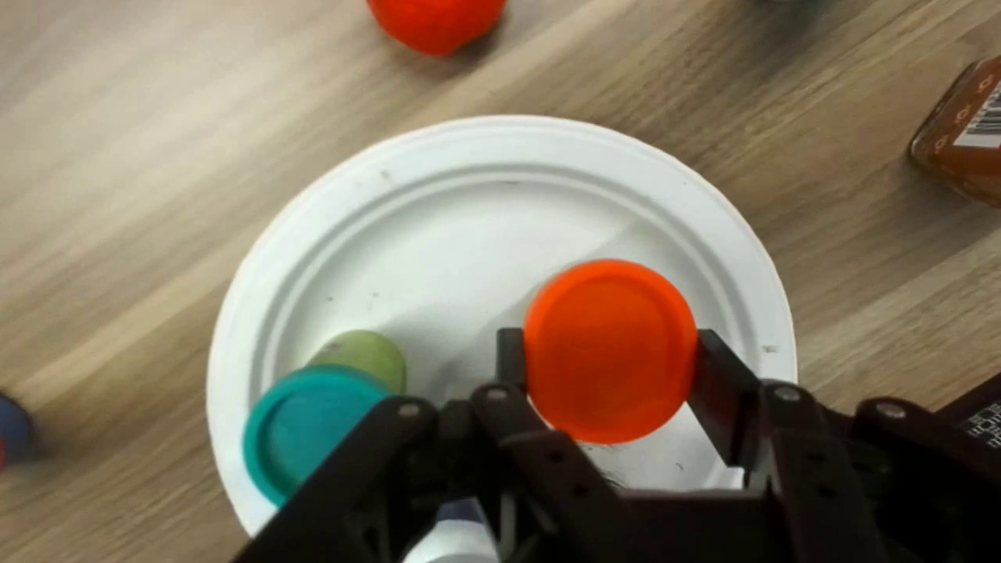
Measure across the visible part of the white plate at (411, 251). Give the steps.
Physical size ≈ 19.4 cm
Opposite edges: (209, 367), (741, 217)
Size in the image = √((741 - 209)² + (367 - 217)²) = 553 px
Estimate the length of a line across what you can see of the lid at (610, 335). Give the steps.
Physical size ≈ 5.2 cm
Opposite edges: (610, 259), (610, 442)
Size in the image = 442 - 259 = 183 px
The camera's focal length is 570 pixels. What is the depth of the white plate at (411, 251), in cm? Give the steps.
Depth = focal length · physical size / size in the image = 570 · 19.4 / 553 = 20.0 cm
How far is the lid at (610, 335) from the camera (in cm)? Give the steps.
Depth = focal length · physical size / size in the image = 570 · 5.2 / 183 = 16.2 cm
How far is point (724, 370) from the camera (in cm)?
14.1
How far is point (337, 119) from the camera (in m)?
0.20
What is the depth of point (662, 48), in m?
0.20
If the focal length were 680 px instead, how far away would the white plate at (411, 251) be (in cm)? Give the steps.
Depth = focal length · physical size / size in the image = 680 · 19.4 / 553 = 23.9 cm
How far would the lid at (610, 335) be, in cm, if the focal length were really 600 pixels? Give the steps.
Depth = focal length · physical size / size in the image = 600 · 5.2 / 183 = 17.0 cm
